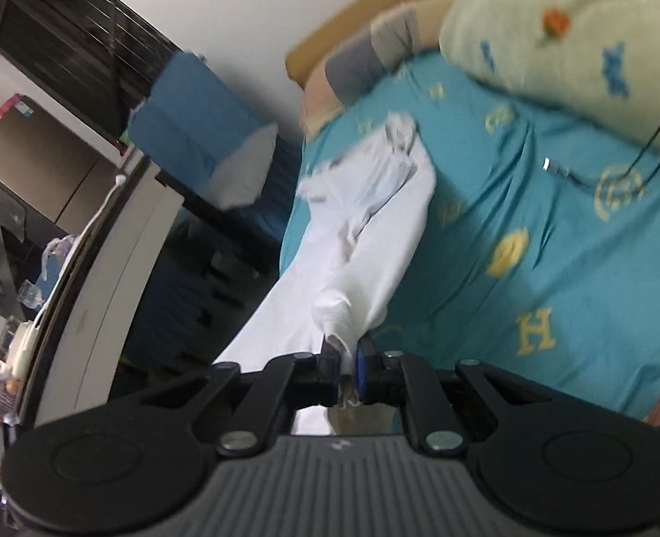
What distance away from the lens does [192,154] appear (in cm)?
154.3

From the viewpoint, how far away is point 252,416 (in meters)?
0.07

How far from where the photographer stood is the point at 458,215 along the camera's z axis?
18.26 inches

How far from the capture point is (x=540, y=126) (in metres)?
0.43

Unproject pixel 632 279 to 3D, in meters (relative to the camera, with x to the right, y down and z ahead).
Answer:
(0.309, 0.015, 0.260)

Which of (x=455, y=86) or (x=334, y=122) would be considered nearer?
(x=455, y=86)

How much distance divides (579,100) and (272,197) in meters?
1.09

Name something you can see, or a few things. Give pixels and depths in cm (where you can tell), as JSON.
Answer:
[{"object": "blue chair", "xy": [195, 118], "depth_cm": 133.6}, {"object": "cluttered desk", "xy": [2, 322]}, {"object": "sheet", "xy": [573, 256], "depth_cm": 31.6}]

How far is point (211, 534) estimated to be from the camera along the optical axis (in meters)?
0.04

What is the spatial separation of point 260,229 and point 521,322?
3.405 feet

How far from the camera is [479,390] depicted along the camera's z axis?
0.07 m

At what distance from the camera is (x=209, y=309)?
1.81m

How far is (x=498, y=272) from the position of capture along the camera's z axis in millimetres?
375

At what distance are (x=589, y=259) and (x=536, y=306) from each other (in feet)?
0.27

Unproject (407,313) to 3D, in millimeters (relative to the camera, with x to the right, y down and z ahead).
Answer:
(96, 57, 428)

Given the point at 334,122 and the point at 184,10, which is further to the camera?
the point at 184,10

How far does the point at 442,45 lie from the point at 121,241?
89.1 cm

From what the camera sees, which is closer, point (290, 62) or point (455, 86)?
point (455, 86)
